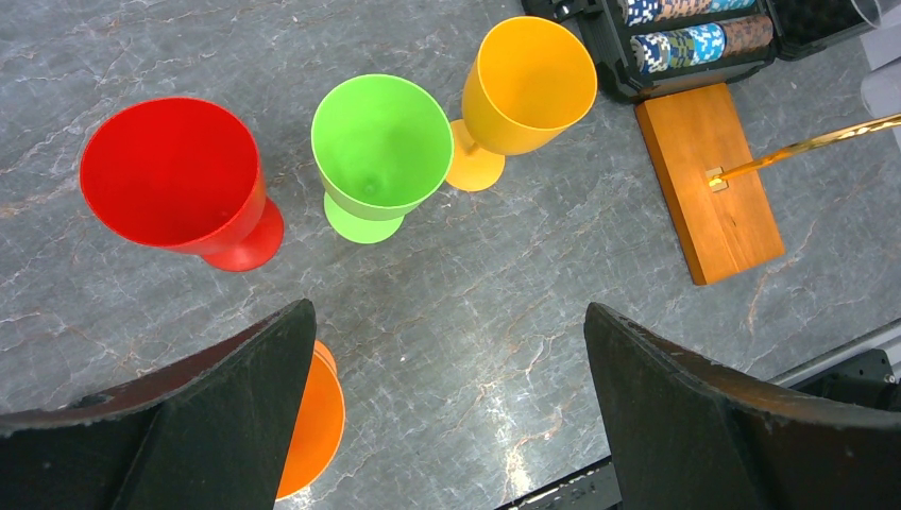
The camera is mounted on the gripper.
1. Seen from the camera, does reaching the red cup at 173,188 from its left put the hand between the orange cup at 317,425 and the red cup at 173,188?
no
2. If a loop walks image rows from top to bottom, which of the green cup at 383,137 or the orange cup at 317,425 does it hit first?
the green cup
3. Which way should the gripper move sideways to back away from the orange cup at 317,425, left or right, from the camera's view?
right
4. Suppose the green cup at 383,137 is dragged straight away from the red cup at 173,188. Which way does it move in the camera's view, right or left?
right
